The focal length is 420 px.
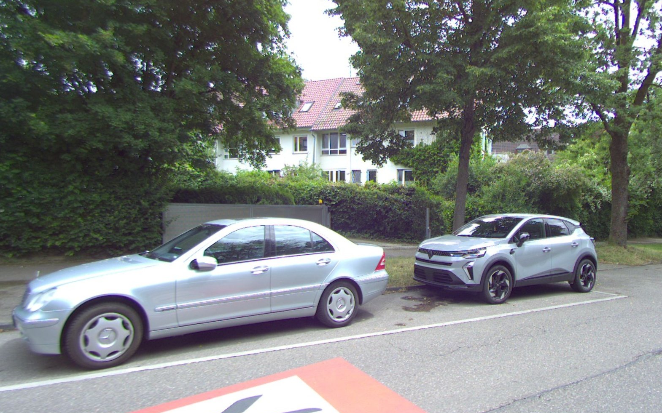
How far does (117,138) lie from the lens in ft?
30.0

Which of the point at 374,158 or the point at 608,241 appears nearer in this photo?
the point at 374,158

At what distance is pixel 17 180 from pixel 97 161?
4.98ft

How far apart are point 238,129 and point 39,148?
19.3ft

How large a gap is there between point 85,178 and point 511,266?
9290 mm

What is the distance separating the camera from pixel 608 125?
47.4ft

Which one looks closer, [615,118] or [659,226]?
[615,118]

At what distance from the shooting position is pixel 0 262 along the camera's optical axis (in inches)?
358

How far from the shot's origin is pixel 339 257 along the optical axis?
18.6 ft

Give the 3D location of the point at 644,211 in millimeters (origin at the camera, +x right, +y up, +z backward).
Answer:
(19016, -278, -23817)

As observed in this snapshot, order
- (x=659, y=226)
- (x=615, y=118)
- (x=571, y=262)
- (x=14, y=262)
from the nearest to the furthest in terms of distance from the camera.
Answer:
(x=571, y=262) < (x=14, y=262) < (x=615, y=118) < (x=659, y=226)

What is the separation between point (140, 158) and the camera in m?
10.5

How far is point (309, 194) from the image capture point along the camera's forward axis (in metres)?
17.5

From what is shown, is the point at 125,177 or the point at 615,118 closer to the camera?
the point at 125,177

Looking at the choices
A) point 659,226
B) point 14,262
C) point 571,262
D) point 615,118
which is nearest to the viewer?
point 571,262

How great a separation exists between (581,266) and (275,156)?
27984mm

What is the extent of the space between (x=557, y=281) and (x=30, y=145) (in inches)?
469

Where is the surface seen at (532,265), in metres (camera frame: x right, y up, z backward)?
(3.81, -1.07, -7.56)

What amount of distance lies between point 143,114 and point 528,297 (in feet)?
28.4

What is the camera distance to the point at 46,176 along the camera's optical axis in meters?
9.49

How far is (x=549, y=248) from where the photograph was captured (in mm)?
7827

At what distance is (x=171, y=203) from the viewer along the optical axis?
11.3m

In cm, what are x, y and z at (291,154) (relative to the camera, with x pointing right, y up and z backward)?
(-309, 393, -3342)
